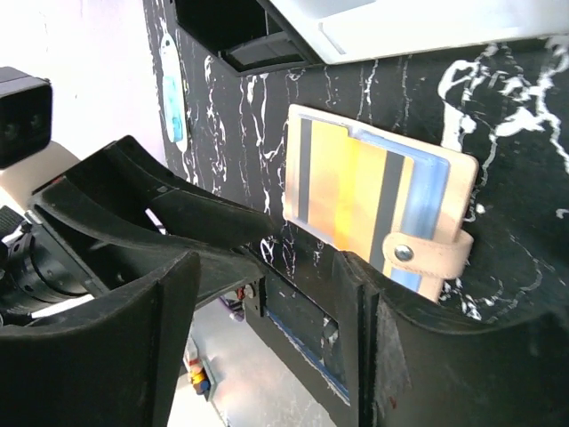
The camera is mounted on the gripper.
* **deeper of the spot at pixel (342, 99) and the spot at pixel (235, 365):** The spot at pixel (235, 365).
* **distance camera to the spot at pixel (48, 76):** 55.3 centimetres.
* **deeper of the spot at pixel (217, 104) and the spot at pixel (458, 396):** The spot at pixel (217, 104).
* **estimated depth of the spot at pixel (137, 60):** 60.6 centimetres.
